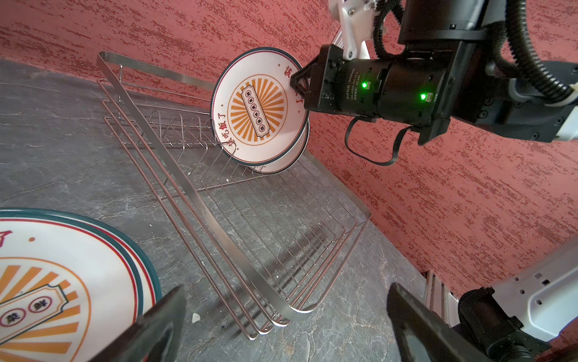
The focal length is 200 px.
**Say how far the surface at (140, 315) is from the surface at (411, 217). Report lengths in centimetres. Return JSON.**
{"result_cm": 73.8}

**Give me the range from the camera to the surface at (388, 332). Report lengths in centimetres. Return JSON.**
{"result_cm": 35.5}

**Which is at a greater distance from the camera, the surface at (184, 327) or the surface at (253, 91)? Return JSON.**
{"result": "surface at (253, 91)"}

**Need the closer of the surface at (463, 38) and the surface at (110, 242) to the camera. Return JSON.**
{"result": "surface at (463, 38)"}

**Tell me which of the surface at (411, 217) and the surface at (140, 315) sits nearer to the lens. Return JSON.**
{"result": "surface at (140, 315)"}

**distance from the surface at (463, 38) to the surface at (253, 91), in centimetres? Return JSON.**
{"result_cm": 27.5}

